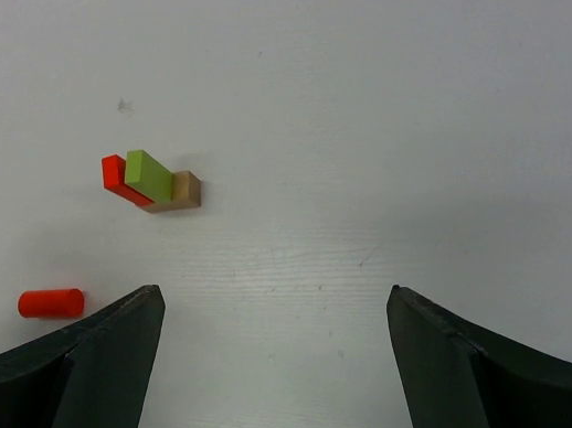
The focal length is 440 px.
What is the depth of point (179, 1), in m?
0.43
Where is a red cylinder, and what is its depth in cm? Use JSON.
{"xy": [61, 302], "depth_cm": 36.2}
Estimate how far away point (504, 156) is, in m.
0.32
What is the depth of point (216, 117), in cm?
38.9
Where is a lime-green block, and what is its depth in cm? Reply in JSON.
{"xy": [147, 177], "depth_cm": 31.9}
